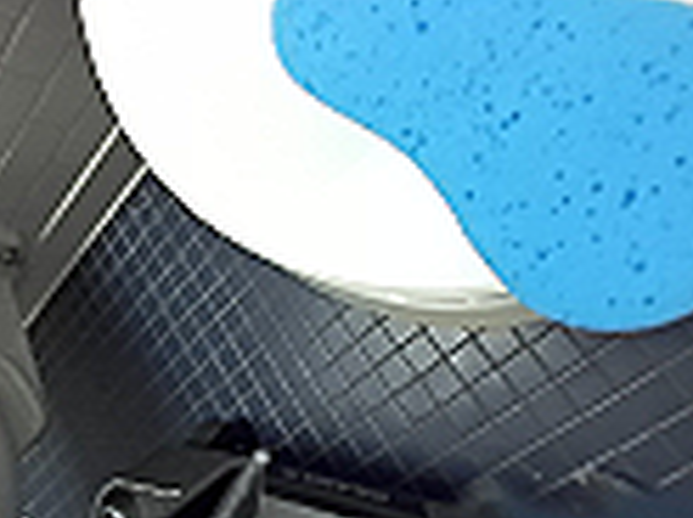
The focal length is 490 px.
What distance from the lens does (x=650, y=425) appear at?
59.2cm

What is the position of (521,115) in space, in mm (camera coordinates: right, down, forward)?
(68, -56, 193)

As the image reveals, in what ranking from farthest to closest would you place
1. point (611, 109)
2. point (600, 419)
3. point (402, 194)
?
point (600, 419) → point (402, 194) → point (611, 109)

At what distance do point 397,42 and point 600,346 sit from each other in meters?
0.540

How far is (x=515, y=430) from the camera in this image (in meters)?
0.666

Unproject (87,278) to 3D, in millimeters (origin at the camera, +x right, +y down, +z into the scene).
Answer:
(-588, 45, 1100)

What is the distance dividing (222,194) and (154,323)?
75.8 centimetres

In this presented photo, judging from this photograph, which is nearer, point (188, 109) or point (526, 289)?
point (526, 289)

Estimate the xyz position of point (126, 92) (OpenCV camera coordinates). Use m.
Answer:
(-0.168, -0.127, 0.373)

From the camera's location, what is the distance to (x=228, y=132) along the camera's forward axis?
0.324 meters

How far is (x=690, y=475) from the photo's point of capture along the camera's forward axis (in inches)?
22.47

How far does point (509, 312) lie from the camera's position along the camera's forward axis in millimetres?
286

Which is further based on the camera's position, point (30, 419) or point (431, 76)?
point (30, 419)

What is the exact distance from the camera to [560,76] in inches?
7.32

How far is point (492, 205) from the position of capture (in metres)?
0.198

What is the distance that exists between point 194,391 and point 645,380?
0.749 m

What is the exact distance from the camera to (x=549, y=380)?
0.648m

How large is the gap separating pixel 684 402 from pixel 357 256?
51.2 centimetres

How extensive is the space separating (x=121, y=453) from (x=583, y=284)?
109.9cm

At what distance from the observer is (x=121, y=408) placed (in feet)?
3.404

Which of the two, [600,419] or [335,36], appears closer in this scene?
[335,36]

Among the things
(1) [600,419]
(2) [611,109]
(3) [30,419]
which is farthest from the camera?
(3) [30,419]

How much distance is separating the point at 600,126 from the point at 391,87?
3.42 inches
